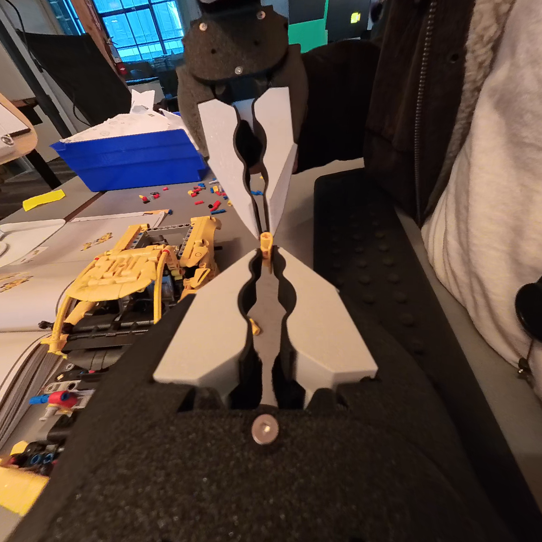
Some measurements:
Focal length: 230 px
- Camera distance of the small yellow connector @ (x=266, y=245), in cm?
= 14
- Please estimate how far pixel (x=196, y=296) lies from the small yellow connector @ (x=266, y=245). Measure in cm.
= 6
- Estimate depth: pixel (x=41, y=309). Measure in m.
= 0.22
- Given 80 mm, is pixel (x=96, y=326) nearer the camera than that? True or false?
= False.
